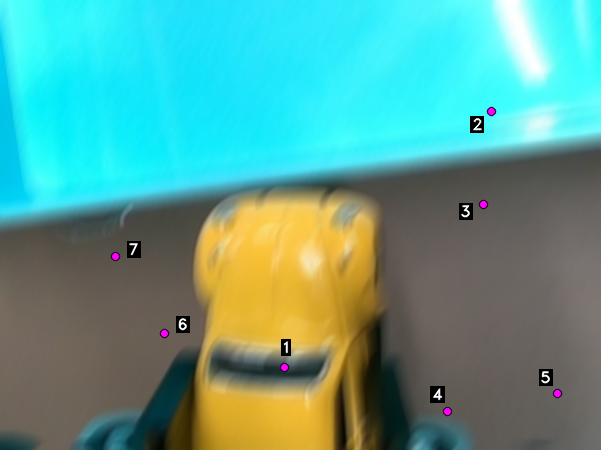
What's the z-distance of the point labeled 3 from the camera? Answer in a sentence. The point labeled 3 appears at a camera distance of 0.268 metres.
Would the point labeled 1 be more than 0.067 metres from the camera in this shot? Yes.
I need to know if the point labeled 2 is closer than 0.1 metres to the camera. No.
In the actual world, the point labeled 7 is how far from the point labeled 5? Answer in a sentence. The point labeled 5 lies at a distance from the point labeled 7 of about 0.223 metres.
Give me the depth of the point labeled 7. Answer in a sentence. The distance from the camera to the point labeled 7 is 0.323 metres.
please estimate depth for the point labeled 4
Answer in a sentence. The point labeled 4 has a depth from the camera of 0.284 metres.
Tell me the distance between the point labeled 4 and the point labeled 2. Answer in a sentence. Taking depth into account, the point labeled 4 and the point labeled 2 are 0.138 metres apart.
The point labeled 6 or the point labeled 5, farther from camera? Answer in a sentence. From the camera's viewpoint, the farther of the point labeled 6 and the point labeled 5 is the point labeled 6.
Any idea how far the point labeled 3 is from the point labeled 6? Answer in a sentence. The straight-line distance between the point labeled 3 and the point labeled 6 is 0.171 metres.
